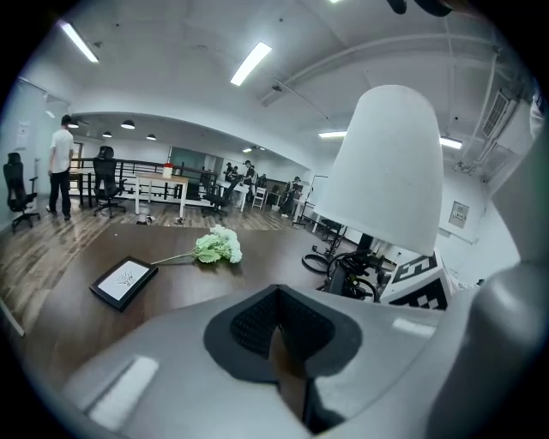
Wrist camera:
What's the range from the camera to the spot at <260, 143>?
Approx. 3.441 metres.
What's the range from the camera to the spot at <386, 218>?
Approx. 0.101 metres.
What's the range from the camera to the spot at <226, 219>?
Approx. 2.851 metres.
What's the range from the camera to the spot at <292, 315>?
Approx. 0.084 metres.
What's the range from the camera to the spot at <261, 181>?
Approx. 4.917 metres.
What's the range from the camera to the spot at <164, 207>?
Approx. 2.405 metres.
